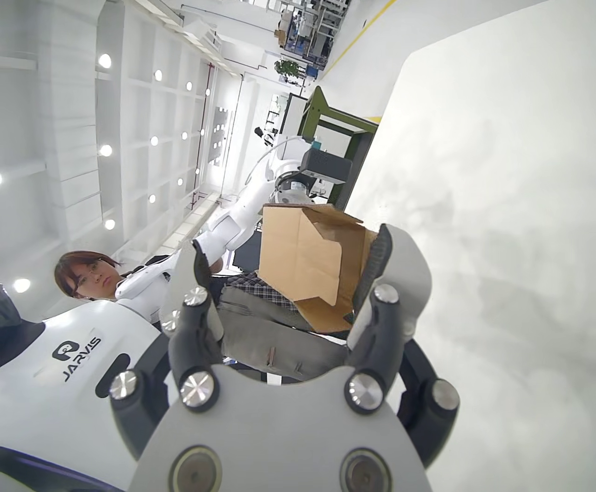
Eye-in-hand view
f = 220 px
- Estimate the distance that separates point (177, 46) and the carton at (298, 275).
- 7.07 m
- Camera distance of the carton at (298, 275)?
- 0.20 m
- Who is nearer to the camera, point (304, 15) or point (420, 238)?
- point (420, 238)
- How far do you reckon point (293, 25) is from point (111, 97)?
- 4.13 m
- Given point (170, 153) and point (111, 97), return the one closer to the camera.
- point (111, 97)
- Point (293, 25): less than 3 m from camera?
- no
- Determine the distance from point (170, 153) to point (304, 15).
- 4.58 m
